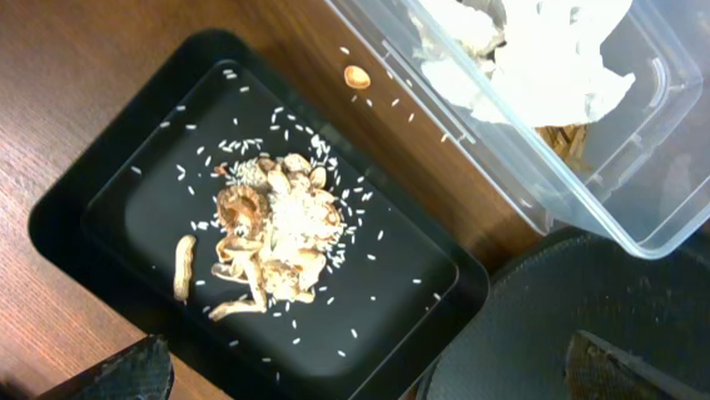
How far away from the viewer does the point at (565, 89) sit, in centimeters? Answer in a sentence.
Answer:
From where the picture was taken, the point at (565, 89) is about 28.7 cm away.
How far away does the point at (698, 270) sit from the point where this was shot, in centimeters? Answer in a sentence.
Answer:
The z-distance from the camera to the point at (698, 270) is 34.8 cm.
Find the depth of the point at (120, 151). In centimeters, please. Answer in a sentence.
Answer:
The distance between the camera and the point at (120, 151) comes out to 28.8 cm.
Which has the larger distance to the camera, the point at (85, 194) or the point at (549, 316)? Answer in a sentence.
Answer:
Comparing how far the point at (85, 194) and the point at (549, 316) are from the camera, the farther is the point at (549, 316).
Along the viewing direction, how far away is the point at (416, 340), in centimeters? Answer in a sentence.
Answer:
Seen from the camera, the point at (416, 340) lies at a depth of 32.2 cm.
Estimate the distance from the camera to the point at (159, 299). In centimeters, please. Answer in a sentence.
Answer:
The point at (159, 299) is at a depth of 30.7 cm.
